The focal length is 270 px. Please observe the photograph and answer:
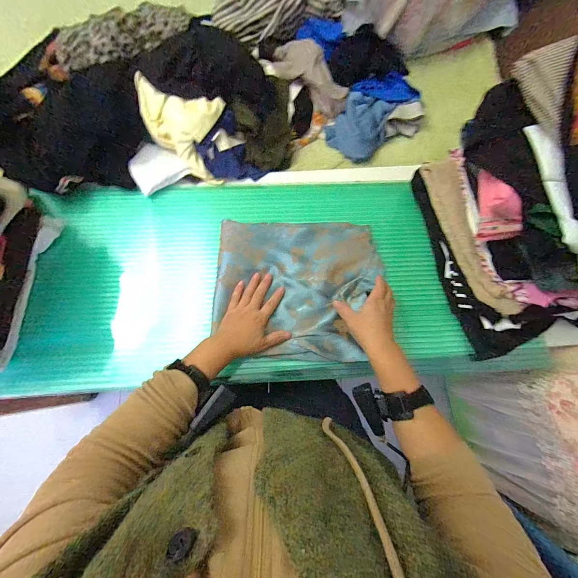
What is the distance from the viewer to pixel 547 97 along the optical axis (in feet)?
1.124

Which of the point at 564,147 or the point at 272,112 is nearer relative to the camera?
the point at 564,147

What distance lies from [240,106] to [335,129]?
0.231m

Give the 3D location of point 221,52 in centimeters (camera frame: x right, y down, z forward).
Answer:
(-13.6, -47.8, 55.4)

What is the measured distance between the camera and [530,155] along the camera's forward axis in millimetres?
374

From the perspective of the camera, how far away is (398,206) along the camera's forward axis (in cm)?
58.5

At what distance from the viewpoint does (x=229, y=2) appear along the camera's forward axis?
25.76 inches

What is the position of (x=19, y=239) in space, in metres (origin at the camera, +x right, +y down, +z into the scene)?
(-0.494, -0.091, 0.501)

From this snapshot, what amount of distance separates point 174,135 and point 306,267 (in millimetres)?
382

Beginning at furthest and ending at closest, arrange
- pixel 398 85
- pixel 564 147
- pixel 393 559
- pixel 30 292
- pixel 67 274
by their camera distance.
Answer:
pixel 398 85
pixel 67 274
pixel 30 292
pixel 564 147
pixel 393 559

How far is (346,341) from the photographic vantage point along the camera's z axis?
48.8 centimetres

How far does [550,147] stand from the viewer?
34.7 cm

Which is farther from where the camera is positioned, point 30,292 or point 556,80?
point 30,292

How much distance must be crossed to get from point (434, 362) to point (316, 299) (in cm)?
26.9

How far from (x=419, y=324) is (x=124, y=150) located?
0.721 metres

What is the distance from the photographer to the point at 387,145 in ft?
2.235

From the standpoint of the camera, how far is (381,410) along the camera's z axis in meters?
0.399

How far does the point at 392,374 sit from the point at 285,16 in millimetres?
823

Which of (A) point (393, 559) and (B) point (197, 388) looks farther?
(B) point (197, 388)

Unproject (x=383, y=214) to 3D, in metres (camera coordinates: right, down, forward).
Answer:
(0.205, -0.162, 0.594)

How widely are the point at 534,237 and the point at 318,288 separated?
33.9 centimetres

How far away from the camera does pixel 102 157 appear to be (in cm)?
57.7

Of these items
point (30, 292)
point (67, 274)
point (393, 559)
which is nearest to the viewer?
point (393, 559)
